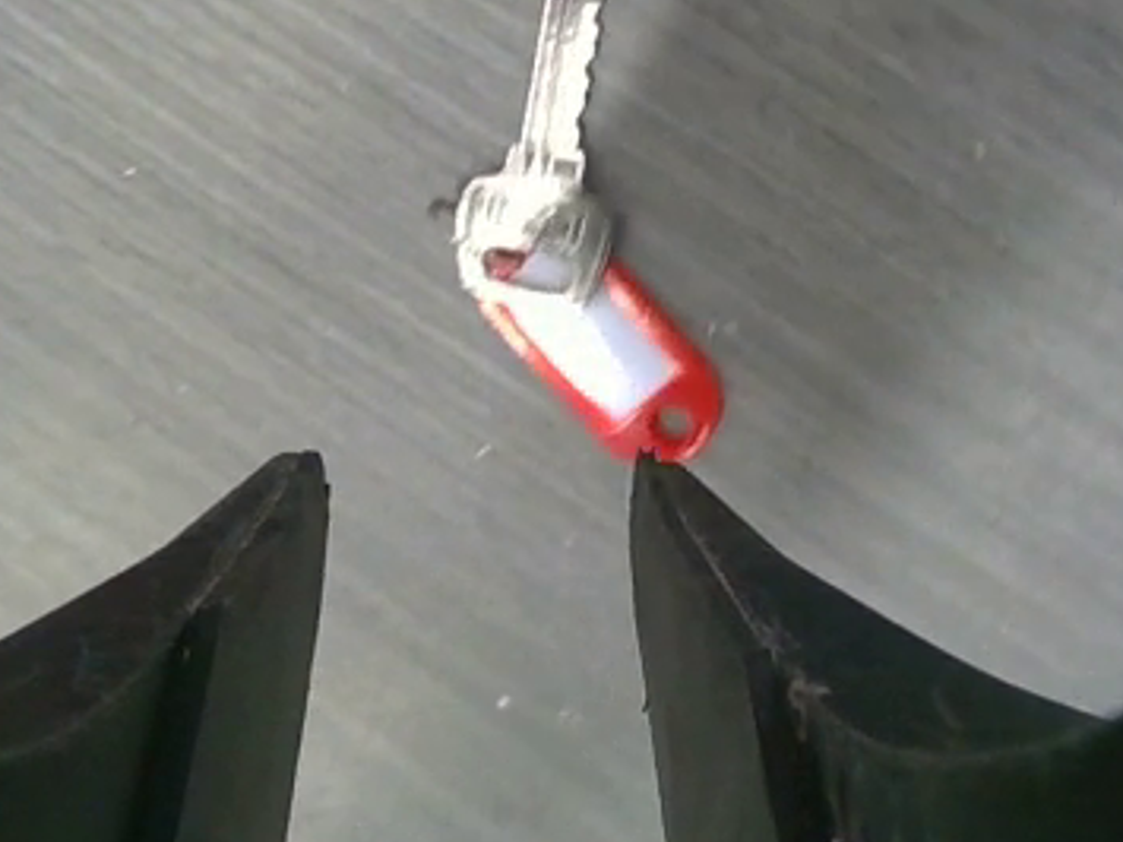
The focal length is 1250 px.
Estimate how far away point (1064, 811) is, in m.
0.044
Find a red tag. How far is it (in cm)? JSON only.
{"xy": [612, 352], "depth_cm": 19.9}
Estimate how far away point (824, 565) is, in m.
0.201
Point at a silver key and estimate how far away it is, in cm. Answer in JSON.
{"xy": [533, 232], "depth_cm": 19.7}
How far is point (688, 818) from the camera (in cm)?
10.7
